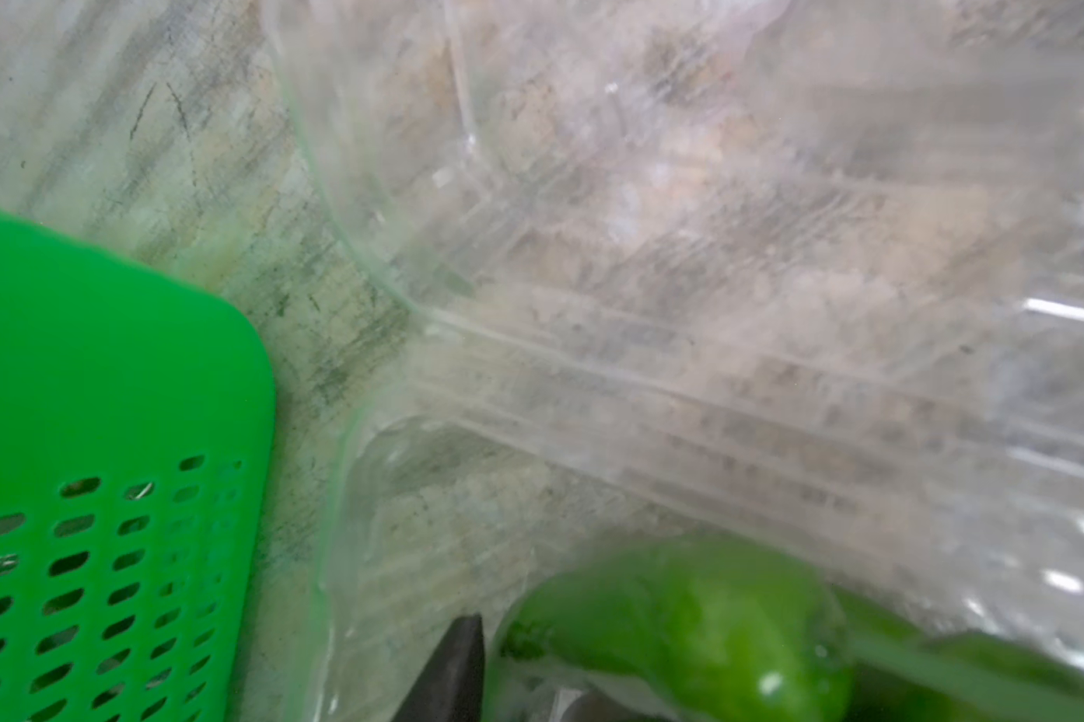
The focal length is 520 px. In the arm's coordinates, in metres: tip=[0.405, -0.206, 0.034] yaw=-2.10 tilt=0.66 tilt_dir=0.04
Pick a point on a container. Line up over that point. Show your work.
Container: at (885, 284)
Going straight down, the gripper lands at: (616, 601)
Offset right in the image ≈ 0.054 m
Offset up in the image ≈ 0.062 m
Image right, in the arm's axes = (cos(yaw), sin(yaw)) = (cos(-2.10), sin(-2.10)) = (-0.505, -0.863)
Image up, in the arm's axes = (-sin(yaw), cos(yaw)) = (0.863, -0.505)
Move = offset right × image right + offset up × image up = 0.054 × (-0.505, -0.863) + 0.062 × (0.863, -0.505) = (0.026, -0.078) m
New position = tip + move = (0.405, -0.206) + (0.026, -0.078) = (0.431, -0.284) m
Length of the move = √(0.026² + (-0.078)²) = 0.082 m
Lined up before moving (within 0.02 m)? 0.082 ≥ 0.02, so no
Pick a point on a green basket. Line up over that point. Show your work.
Green basket: at (55, 395)
Going straight down, the gripper lands at: (616, 601)
Offset right in the image ≈ -0.095 m
Offset up in the image ≈ 0.043 m
Image right, in the arm's axes = (cos(yaw), sin(yaw)) = (cos(-2.10), sin(-2.10)) = (-0.505, -0.863)
Image up, in the arm's axes = (-sin(yaw), cos(yaw)) = (0.863, -0.505)
Move = offset right × image right + offset up × image up = -0.095 × (-0.505, -0.863) + 0.043 × (0.863, -0.505) = (0.085, 0.060) m
New position = tip + move = (0.405, -0.206) + (0.085, 0.060) = (0.490, -0.146) m
Length of the move = √(0.085² + 0.060²) = 0.104 m
Lined up before moving (within 0.02 m)? 0.104 ≥ 0.02, so no
